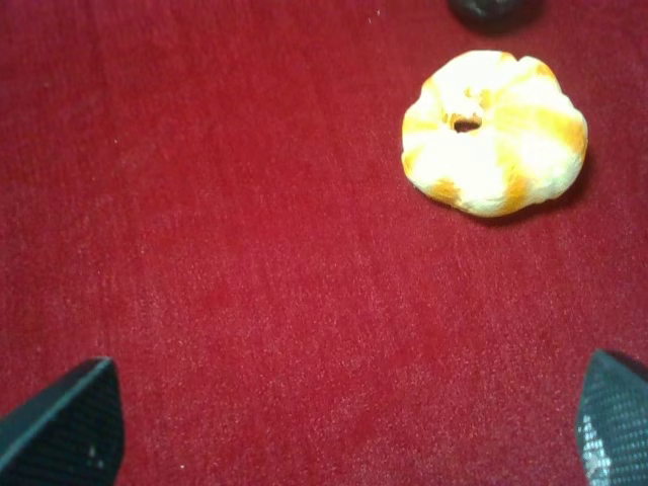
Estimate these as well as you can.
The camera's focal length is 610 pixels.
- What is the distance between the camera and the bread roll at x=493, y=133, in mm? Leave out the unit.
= 352
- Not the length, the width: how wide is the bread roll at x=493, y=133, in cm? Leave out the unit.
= 10.6
